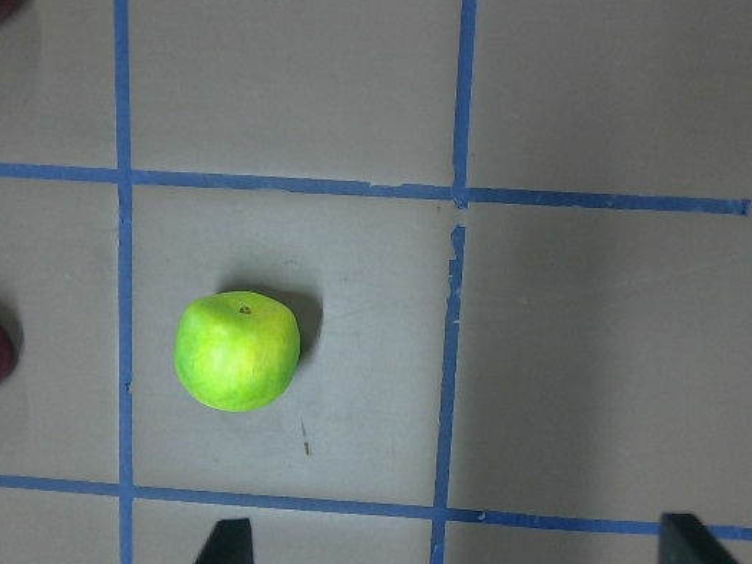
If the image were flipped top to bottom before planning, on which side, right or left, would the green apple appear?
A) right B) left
B
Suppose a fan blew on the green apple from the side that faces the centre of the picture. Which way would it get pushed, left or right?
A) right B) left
B
